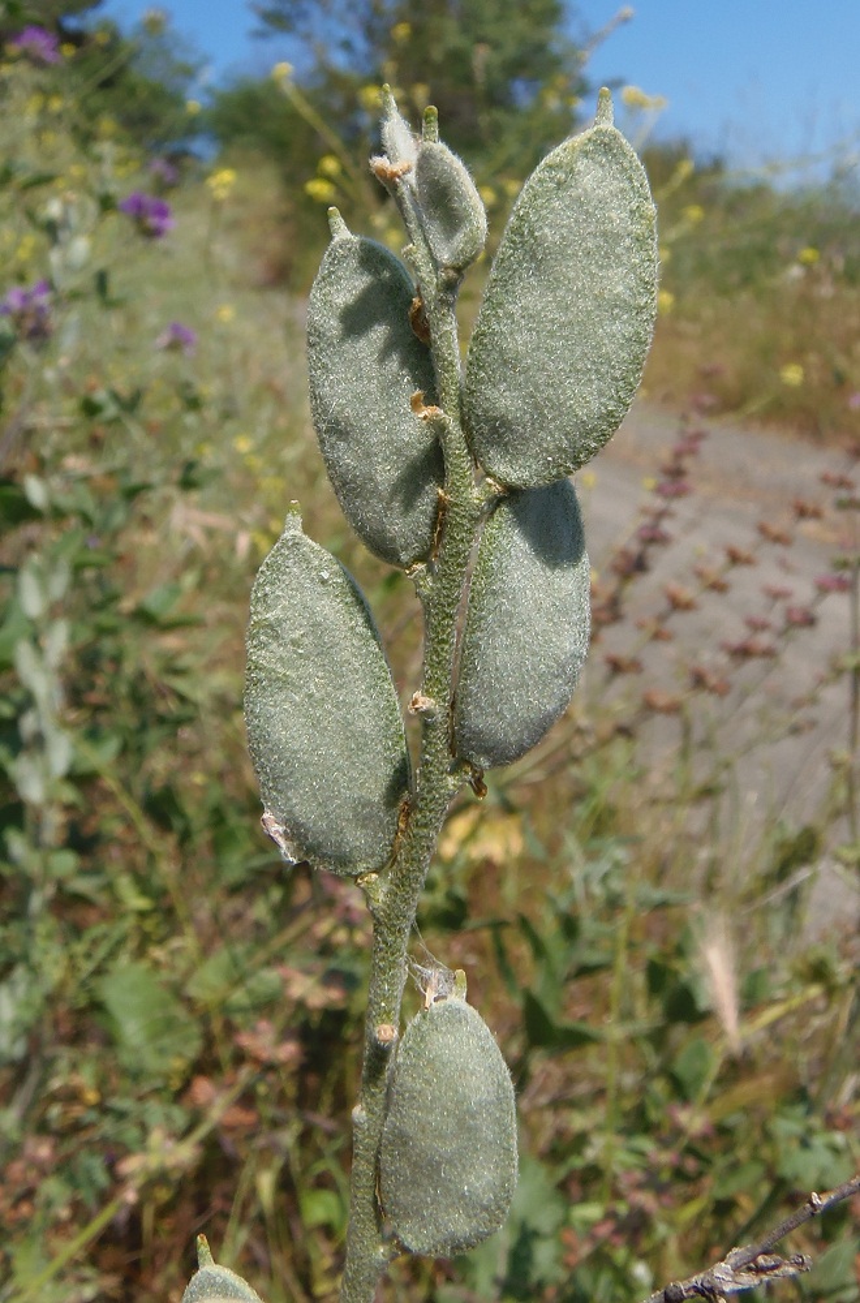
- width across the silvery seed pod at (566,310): 1 centimetre
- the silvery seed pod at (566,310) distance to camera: 11 centimetres
